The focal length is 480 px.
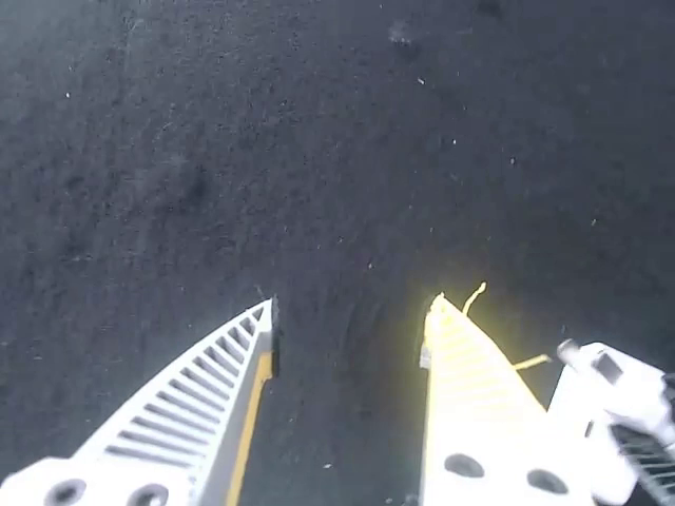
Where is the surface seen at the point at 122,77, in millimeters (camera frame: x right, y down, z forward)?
(-109, -92, 262)

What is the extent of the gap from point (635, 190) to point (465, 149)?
8.1 cm

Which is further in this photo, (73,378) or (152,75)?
(152,75)

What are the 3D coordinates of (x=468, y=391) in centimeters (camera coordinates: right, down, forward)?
(2.8, 2.8, 9.4)

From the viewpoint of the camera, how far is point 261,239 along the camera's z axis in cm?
21.9

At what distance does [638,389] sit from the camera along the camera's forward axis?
0.473 feet

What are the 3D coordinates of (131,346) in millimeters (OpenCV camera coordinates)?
(-81, 42, 201)

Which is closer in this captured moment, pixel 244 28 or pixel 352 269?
pixel 352 269

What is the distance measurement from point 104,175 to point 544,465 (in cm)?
22.4

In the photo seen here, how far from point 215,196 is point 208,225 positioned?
15mm

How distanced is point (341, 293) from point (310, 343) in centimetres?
2.5

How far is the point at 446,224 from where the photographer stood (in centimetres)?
22.1

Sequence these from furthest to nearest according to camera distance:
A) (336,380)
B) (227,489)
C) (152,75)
(152,75) > (336,380) > (227,489)

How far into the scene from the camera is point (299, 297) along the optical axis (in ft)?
0.681

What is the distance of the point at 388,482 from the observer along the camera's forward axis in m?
0.179

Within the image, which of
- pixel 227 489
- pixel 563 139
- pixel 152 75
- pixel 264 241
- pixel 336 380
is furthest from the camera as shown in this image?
pixel 152 75

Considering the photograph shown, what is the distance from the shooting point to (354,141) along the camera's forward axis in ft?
0.790

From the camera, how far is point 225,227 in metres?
0.222

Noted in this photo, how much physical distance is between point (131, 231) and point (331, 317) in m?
0.101

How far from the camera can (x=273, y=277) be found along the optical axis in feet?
0.694

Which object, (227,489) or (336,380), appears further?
(336,380)

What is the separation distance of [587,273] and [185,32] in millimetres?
245

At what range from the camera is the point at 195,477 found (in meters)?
0.073
